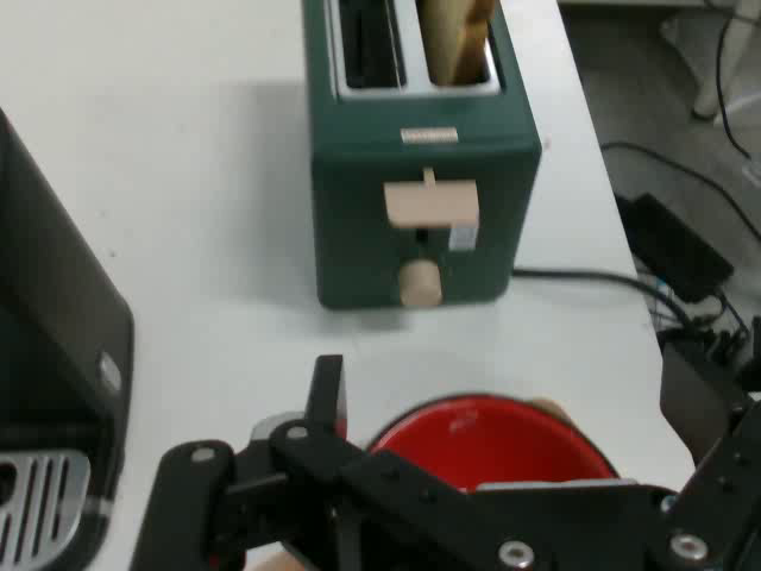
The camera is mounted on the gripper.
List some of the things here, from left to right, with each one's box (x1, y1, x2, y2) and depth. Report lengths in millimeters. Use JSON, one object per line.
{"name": "green toaster", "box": [303, 0, 541, 309], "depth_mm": 392}
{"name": "red bowl", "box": [370, 395, 618, 491], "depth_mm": 413}
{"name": "bread slice", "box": [420, 0, 497, 86], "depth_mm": 429}
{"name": "black power adapter", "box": [617, 194, 734, 303], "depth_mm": 1210}

